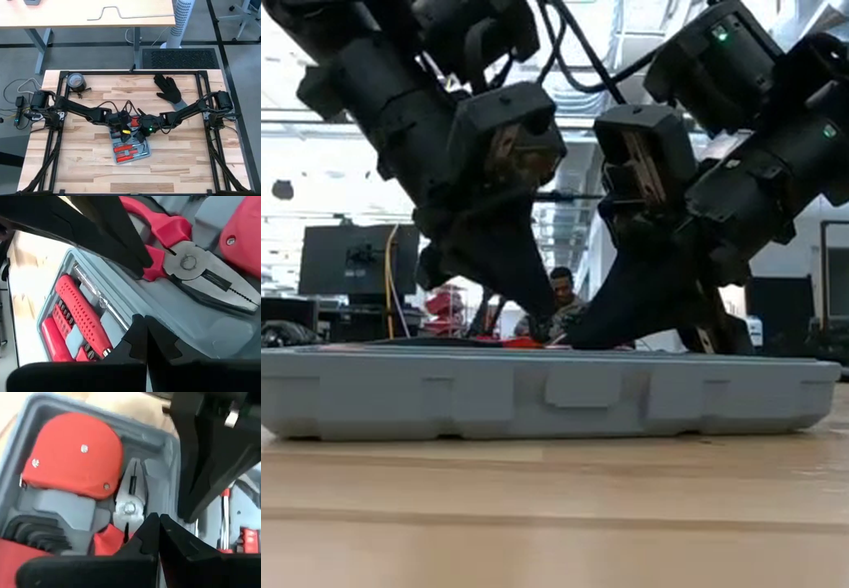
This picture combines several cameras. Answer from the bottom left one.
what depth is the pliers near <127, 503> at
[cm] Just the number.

14.7

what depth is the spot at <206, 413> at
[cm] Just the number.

11.2

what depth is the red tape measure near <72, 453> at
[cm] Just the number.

14.1

